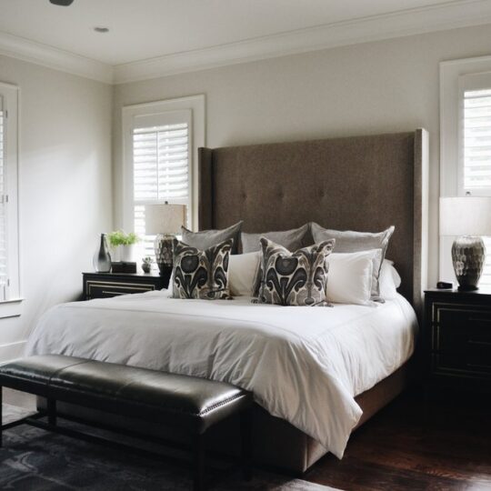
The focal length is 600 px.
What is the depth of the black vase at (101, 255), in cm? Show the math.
Edges: (102, 233), (102, 272)
Actual size ≈ 35.7 cm
Size in pixels = 272 - 233 = 39 px
Distance = focal length * actual size / size in pixels = 600 * 35.7 / 39 = 549.2 cm
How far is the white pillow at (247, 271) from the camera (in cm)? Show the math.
Edges: (246, 253), (246, 297)
Actual size ≈ 30.5 cm
Size in pixels = 297 - 253 = 44 px
Distance = focal length * actual size / size in pixels = 600 * 30.5 / 44 = 415.9 cm
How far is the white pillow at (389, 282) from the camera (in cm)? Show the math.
Edges: (392, 261), (386, 301)
Actual size ≈ 27.0 cm
Size in pixels = sqrt((392 - 386)^2 + (301 - 261)^2) = 40 px
Distance = focal length * actual size / size in pixels = 600 * 27.0 / 40 = 405.0 cm
